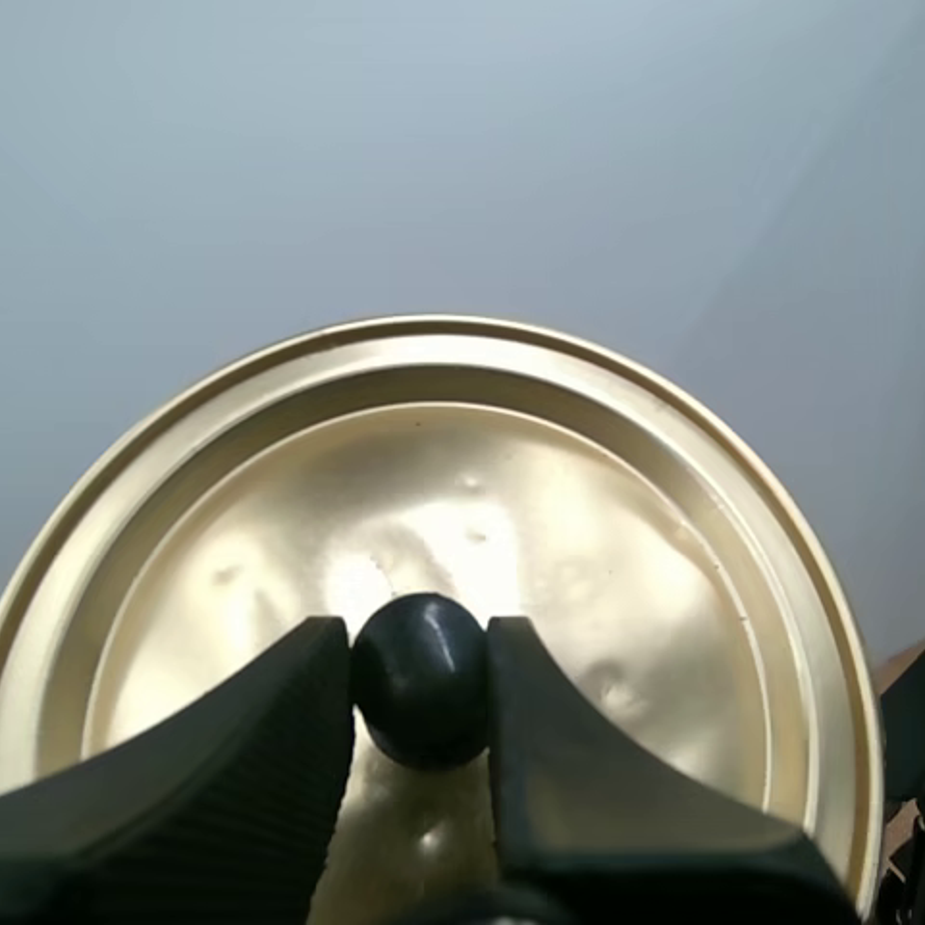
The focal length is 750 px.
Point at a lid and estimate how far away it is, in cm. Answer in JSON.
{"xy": [500, 467], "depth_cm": 16.6}
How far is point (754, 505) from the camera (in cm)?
15.5
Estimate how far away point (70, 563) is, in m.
0.148
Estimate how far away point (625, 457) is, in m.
0.165
